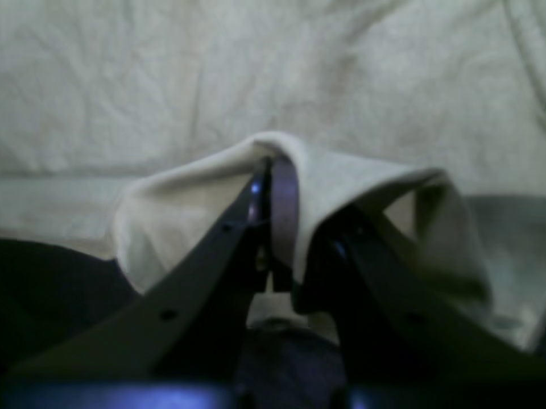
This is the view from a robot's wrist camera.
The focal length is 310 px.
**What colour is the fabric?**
Pale grey or off-white

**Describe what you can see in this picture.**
A close-up shows pale, greyish cloth with a raised fold in the middle, spread over much of the frame. Dark gripper parts reach up from the bottom and meet at the fold, and the lower left is very dark.

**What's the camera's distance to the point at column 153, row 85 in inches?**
7.4

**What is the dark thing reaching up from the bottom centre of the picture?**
It looks like the dark fingers of the gripper, meeting at a fold of cloth.

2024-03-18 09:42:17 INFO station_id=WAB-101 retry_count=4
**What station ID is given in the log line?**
WAB-101

